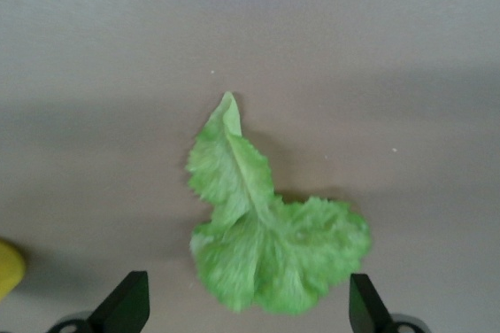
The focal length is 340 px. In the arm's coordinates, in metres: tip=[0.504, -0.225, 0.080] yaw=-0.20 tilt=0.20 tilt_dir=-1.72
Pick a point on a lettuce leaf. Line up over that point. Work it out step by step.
Lettuce leaf: at (269, 252)
Where the gripper would land: (256, 211)
Gap right in the picture ~ 0.008 m
Gap up in the picture ~ -0.034 m
Picture right, in the arm's axes = (cos(yaw), sin(yaw)) = (cos(-0.20), sin(-0.20)) = (0.980, -0.199)
Picture up, in the arm's axes = (-sin(yaw), cos(yaw)) = (0.199, 0.980)
Move = gap right * picture right + gap up * picture up = 0.008 * (0.980, -0.199) + (-0.034) * (0.199, 0.980) = (0.001, -0.035) m
Goal = tip + move = (0.504, -0.225) + (0.001, -0.035) = (0.505, -0.260) m
Distance to move = sqrt(0.001**2 + (-0.035)**2) = 0.035 m
Already lined up (within 0.02 m)? 0.035 >= 0.02, so no
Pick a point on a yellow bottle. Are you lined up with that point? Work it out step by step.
Yellow bottle: at (8, 267)
Where the gripper would land: (256, 211)
Gap right in the picture ~ -0.180 m
Gap up in the picture ~ -0.042 m
Picture right, in the arm's axes = (cos(yaw), sin(yaw)) = (cos(-0.20), sin(-0.20)) = (0.980, -0.199)
Picture up, in the arm's axes = (-sin(yaw), cos(yaw)) = (0.199, 0.980)
Move = gap right * picture right + gap up * picture up = -0.180 * (0.980, -0.199) + (-0.042) * (0.199, 0.980) = (-0.185, -0.005) m
Goal = tip + move = (0.504, -0.225) + (-0.185, -0.005) = (0.319, -0.230) m
Distance to move = sqrt((-0.185)**2 + (-0.005)**2) = 0.185 m
Lined up (within 0.02 m)? 0.185 >= 0.02, so no
